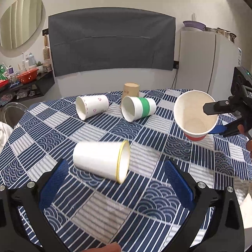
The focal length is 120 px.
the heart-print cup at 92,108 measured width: 62 millimetres
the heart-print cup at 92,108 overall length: 108 millimetres
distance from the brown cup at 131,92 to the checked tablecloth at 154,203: 309 millimetres
